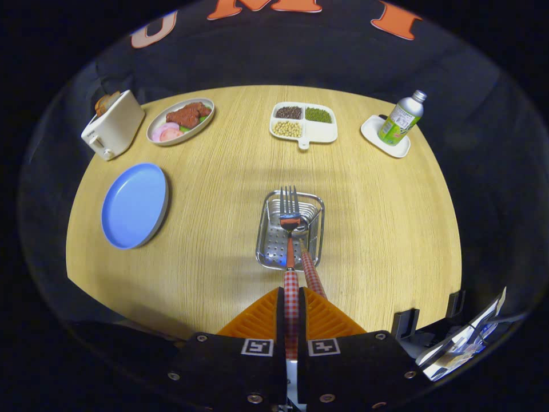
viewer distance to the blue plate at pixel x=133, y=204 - 0.331 m
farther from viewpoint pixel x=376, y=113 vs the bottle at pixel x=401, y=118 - Pixel x=376, y=113
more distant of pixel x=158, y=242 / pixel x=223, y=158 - Pixel x=223, y=158
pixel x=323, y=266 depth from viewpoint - 0.287 m
